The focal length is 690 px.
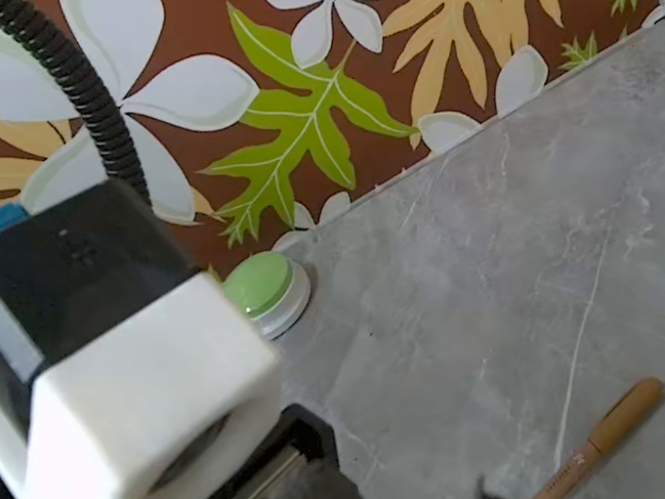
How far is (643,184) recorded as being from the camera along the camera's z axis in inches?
22.06

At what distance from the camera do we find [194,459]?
113mm

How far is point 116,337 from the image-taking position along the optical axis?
0.107 metres

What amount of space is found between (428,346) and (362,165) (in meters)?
0.272

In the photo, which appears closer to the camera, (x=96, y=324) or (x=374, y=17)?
(x=96, y=324)

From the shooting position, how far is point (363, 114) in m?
0.737

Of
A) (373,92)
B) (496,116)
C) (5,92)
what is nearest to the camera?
(5,92)

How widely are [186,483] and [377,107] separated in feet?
2.133

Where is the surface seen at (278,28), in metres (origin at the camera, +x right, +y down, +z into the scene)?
(-0.050, -0.204, 0.659)

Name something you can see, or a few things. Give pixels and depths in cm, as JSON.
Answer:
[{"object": "brown pen", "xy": [589, 455], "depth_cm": 43.3}]

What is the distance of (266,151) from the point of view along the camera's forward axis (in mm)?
728

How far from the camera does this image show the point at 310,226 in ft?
2.616

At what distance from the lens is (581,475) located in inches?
16.99

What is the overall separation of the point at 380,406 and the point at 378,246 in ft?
0.543

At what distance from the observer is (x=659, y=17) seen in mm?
760

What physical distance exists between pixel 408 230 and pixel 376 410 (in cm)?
18.1

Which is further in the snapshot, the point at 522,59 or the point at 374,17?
the point at 522,59

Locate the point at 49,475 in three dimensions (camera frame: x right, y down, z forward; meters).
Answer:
(-0.041, 0.030, 0.111)
